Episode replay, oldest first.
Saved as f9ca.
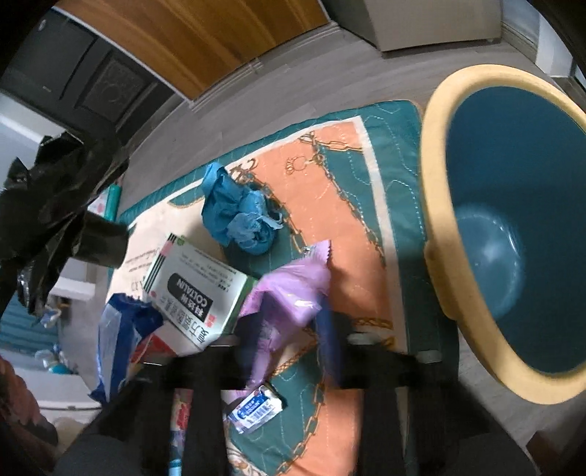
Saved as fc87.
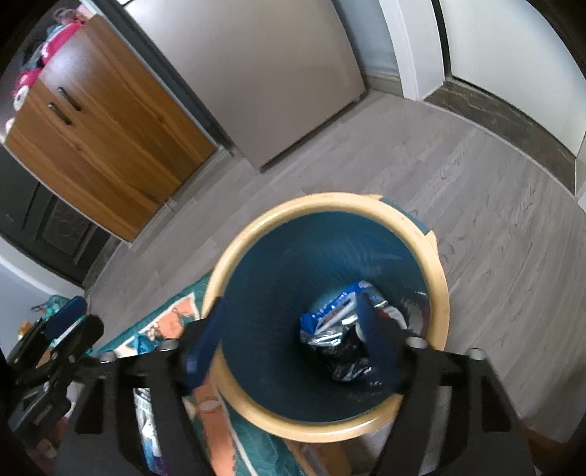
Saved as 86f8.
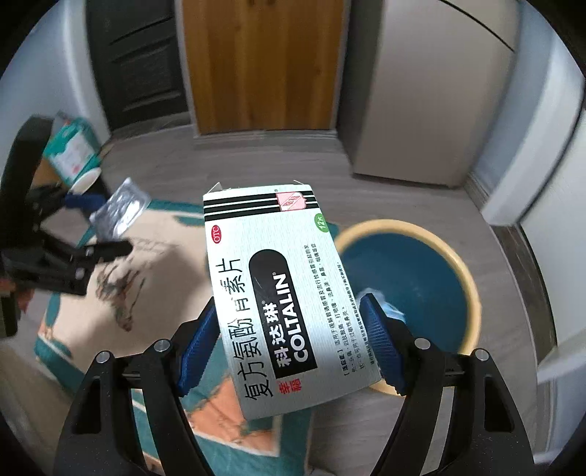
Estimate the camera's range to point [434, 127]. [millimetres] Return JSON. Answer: {"answer_mm": 602}
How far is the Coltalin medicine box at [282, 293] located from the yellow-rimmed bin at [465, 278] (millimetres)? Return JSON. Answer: {"answer_mm": 327}
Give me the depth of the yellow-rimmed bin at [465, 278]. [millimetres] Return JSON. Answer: {"answer_mm": 276}
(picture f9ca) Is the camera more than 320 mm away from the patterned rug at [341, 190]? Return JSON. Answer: {"answer": false}
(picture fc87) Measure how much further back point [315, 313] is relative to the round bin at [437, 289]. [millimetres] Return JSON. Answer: {"answer_mm": 280}
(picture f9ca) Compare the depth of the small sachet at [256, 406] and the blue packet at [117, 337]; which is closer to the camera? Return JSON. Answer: {"answer": "small sachet"}
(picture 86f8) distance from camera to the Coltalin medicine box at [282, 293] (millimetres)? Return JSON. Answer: {"answer_mm": 104}
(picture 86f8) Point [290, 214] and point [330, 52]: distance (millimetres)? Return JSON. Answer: {"answer_mm": 845}
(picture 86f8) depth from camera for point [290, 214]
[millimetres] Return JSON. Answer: {"answer_mm": 126}
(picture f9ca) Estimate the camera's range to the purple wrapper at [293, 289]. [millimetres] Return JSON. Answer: {"answer_mm": 117}
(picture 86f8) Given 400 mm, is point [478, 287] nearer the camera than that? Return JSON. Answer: {"answer": false}
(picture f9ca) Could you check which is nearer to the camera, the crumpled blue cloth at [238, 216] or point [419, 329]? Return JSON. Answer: {"answer": "point [419, 329]"}
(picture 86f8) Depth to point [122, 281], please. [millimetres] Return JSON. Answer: {"answer_mm": 290}
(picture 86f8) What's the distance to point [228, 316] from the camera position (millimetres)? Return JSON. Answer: {"answer_mm": 96}
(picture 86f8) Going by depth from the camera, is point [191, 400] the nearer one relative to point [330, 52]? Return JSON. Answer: {"answer": true}
